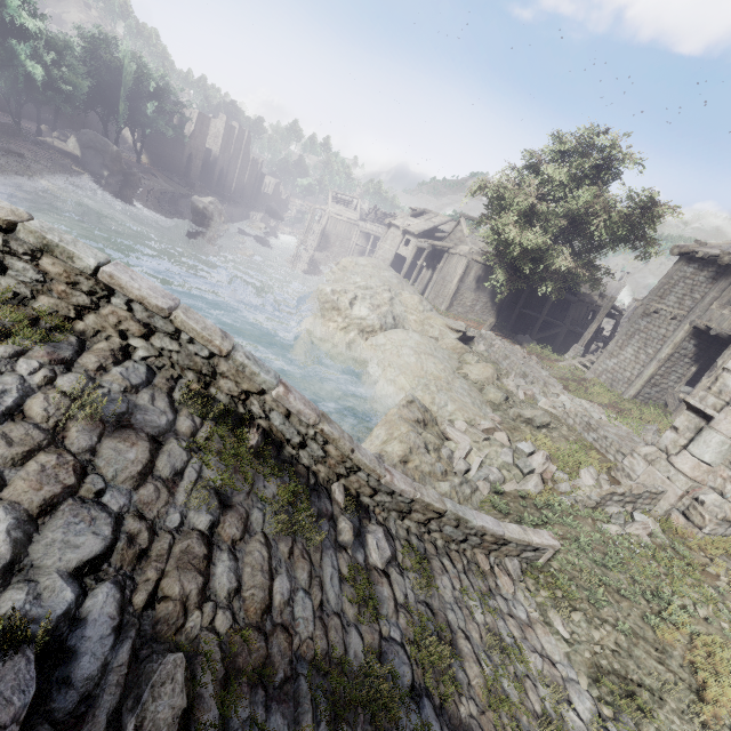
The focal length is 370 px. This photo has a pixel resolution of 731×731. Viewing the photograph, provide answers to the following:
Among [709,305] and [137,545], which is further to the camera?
[709,305]

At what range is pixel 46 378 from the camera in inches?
120

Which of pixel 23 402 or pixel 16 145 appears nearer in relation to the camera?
pixel 23 402

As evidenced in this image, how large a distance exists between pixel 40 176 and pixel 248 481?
31.2 m

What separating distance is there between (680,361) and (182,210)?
48846 millimetres

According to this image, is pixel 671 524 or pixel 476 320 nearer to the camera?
pixel 671 524

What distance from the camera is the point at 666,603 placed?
669 cm

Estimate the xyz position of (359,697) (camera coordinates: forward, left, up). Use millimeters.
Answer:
(3121, 54, -2833)

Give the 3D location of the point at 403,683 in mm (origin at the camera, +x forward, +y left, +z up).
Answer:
(3727, -390, -3243)

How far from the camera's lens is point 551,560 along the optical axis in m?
7.35

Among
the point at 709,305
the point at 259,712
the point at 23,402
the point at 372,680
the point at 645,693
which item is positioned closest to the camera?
the point at 259,712

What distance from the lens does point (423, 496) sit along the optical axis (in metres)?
5.82

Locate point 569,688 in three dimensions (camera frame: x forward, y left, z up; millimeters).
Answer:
(5270, -2939, -4652)

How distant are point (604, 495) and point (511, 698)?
577cm

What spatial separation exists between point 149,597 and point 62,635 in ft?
1.62

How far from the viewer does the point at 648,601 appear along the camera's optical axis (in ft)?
22.4

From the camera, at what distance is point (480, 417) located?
39.1ft

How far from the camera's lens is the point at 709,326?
15711mm

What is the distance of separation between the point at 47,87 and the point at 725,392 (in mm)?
50705

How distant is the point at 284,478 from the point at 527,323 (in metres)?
33.2

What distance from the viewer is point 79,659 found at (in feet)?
6.40

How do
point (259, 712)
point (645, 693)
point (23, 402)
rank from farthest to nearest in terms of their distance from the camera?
point (645, 693)
point (23, 402)
point (259, 712)

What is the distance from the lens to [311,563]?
383cm
